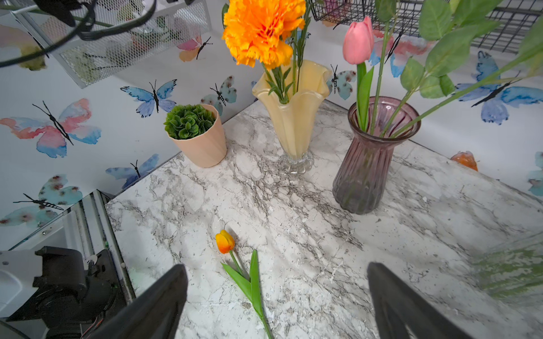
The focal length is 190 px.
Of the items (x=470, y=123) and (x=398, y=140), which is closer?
(x=398, y=140)

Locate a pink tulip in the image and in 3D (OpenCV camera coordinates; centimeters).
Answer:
(358,41), at (9.7, -13.4, 21.6)

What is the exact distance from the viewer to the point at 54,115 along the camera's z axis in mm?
426

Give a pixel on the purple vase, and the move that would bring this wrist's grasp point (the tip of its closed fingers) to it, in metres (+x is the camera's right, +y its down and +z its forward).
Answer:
(366, 164), offset (0.155, -0.056, 0.220)

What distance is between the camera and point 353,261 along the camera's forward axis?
14.44 inches

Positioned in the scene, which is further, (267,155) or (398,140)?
(267,155)

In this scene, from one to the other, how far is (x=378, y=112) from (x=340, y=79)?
1.143ft

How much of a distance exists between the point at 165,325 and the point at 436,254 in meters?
0.457

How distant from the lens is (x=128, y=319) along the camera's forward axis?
0.207 ft

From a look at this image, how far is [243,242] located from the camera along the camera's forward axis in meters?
0.413

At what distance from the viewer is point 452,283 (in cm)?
32.9

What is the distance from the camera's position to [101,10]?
1.220ft

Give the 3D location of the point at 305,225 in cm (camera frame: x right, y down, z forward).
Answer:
(7.2, 11.7, 41.9)

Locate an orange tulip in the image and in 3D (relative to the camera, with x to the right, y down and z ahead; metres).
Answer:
(225, 240), at (-0.096, 0.138, 0.386)

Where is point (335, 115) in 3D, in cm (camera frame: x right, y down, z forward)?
(20.6, -16.2, 62.3)

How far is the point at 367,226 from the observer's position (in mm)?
402

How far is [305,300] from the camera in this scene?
33.9cm

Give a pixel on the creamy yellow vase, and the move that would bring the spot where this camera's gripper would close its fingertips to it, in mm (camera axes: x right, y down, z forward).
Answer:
[293,117], offset (37, -136, 250)

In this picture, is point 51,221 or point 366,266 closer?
point 366,266

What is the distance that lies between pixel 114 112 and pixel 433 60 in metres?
0.674

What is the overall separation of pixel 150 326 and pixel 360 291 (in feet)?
1.201
